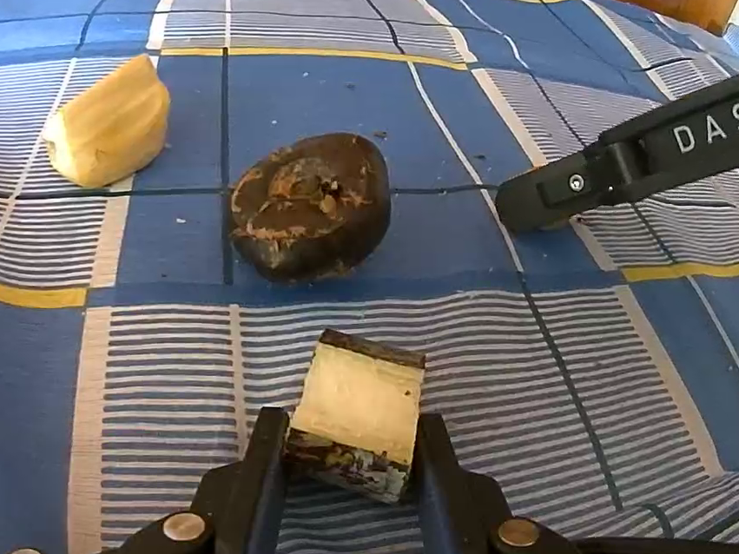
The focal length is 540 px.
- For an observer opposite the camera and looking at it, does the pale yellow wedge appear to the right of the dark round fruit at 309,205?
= yes
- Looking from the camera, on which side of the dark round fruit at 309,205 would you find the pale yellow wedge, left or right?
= left
